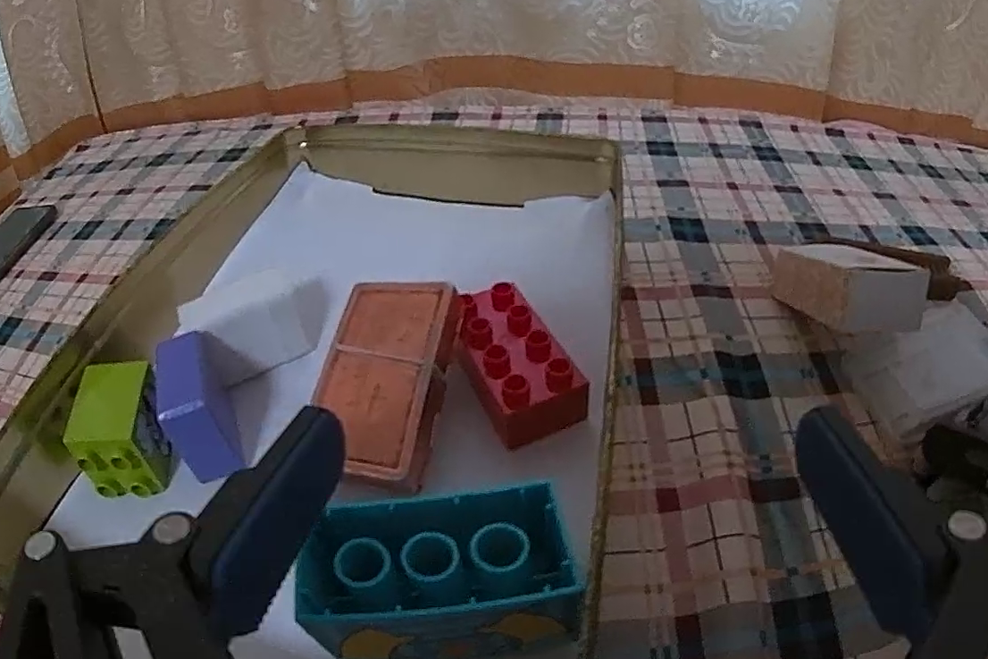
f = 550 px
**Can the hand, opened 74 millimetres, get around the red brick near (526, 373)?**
yes

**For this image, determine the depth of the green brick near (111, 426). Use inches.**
about 5 inches

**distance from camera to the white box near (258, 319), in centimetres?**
about 18 centimetres

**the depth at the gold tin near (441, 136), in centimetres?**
about 29 centimetres

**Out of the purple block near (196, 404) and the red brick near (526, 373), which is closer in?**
the purple block

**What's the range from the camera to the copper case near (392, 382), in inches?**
about 7 inches

